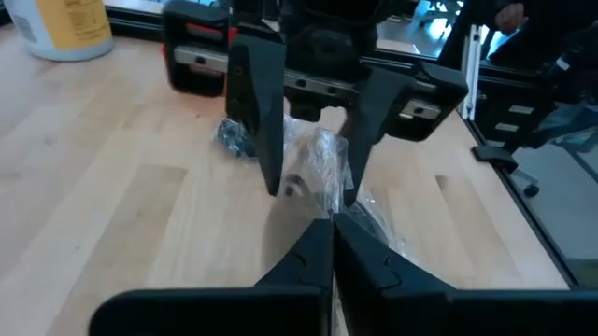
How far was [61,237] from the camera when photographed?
9.48 inches

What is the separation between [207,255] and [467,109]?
1.438 ft

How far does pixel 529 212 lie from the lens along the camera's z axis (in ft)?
1.115

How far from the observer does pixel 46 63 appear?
16.19 inches

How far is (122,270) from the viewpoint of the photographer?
0.230 m

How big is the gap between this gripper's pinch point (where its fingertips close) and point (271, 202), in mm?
193

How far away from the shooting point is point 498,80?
1.799 ft

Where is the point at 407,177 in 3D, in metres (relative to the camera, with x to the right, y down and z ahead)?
(0.124, 0.007, 0.352)

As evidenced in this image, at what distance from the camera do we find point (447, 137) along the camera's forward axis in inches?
16.72

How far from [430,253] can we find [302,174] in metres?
0.196

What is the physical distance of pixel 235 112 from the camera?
164 millimetres

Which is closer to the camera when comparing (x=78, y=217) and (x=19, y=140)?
(x=78, y=217)

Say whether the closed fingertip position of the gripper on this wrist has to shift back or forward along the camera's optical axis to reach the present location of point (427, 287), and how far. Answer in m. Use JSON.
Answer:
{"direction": "back", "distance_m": 0.052}

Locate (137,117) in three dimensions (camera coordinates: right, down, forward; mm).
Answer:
(-196, -66, 360)

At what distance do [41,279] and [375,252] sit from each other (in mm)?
257

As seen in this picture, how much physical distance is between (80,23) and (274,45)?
15.41 inches

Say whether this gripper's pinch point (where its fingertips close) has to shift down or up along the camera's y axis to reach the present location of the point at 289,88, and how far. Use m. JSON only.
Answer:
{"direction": "up", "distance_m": 0.071}

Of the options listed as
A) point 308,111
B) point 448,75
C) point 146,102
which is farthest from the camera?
point 146,102

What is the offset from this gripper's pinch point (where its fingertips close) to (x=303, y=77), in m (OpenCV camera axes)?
(-0.009, -0.075, 0.070)

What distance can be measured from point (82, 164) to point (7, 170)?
2.39 inches

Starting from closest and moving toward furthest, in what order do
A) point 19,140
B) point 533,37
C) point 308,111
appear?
point 308,111 < point 19,140 < point 533,37

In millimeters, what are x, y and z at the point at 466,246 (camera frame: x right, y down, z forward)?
(161, 73, 293)

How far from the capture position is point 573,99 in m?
0.560

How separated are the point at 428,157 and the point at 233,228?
261 millimetres

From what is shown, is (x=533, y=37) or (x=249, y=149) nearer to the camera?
(x=249, y=149)

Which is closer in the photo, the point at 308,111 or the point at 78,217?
the point at 308,111

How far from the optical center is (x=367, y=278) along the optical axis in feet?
0.216
